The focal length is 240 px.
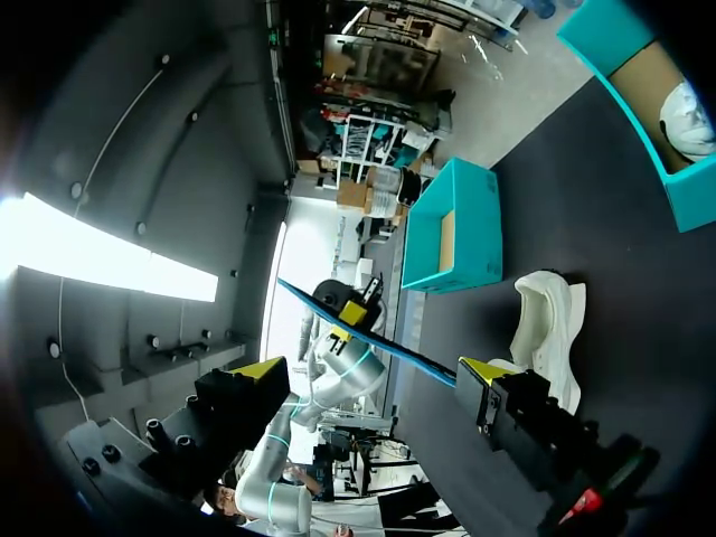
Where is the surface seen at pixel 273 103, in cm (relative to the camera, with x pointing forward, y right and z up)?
(282.9, -163.7, 281.7)

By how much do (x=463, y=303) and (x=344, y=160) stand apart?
12.908ft

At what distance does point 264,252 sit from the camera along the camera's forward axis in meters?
4.737

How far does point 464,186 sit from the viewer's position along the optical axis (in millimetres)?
502

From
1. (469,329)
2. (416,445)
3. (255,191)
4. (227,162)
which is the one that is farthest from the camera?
(255,191)

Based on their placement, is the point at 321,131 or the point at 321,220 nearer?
the point at 321,131

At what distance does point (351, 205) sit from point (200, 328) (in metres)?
3.245

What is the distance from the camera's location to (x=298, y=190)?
495.8 cm

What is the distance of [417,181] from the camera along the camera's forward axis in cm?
165.6

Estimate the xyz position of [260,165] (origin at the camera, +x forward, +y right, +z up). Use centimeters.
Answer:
(404.9, -233.1, 227.2)

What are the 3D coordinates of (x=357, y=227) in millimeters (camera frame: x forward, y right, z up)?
(4937, -344, 1020)

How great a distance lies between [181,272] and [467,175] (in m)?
2.105

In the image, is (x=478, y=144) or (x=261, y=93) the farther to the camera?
(x=261, y=93)

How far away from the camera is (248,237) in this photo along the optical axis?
4688 millimetres

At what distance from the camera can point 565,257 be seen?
30.7cm

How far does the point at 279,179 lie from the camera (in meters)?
4.711

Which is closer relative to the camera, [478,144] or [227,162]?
[478,144]

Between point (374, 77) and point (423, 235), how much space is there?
534.5 cm

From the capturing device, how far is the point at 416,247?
2.754 feet

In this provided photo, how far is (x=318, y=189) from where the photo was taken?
5.024 m

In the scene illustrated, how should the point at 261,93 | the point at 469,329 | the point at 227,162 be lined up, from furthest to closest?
1. the point at 227,162
2. the point at 261,93
3. the point at 469,329

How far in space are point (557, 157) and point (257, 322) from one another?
5244 millimetres

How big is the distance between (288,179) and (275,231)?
48.84 inches
